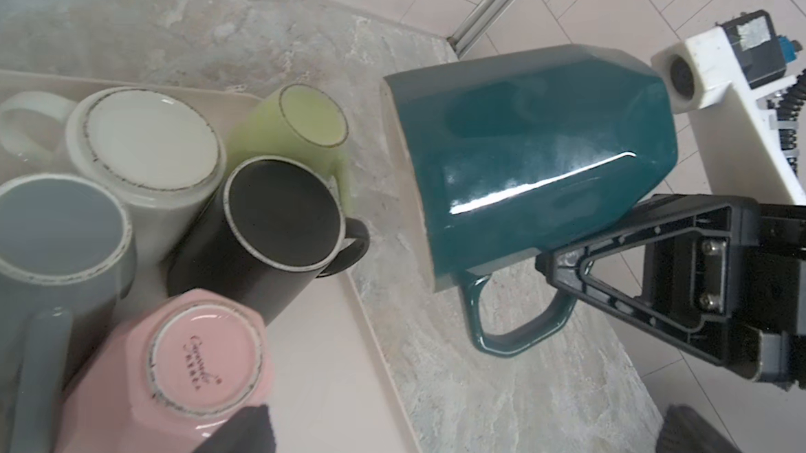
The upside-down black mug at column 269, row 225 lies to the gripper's left.
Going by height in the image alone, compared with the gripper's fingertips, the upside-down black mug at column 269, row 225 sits higher.
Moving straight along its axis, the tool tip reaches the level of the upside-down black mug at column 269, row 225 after 172mm.
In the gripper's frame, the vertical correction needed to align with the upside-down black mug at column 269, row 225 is 66mm down.
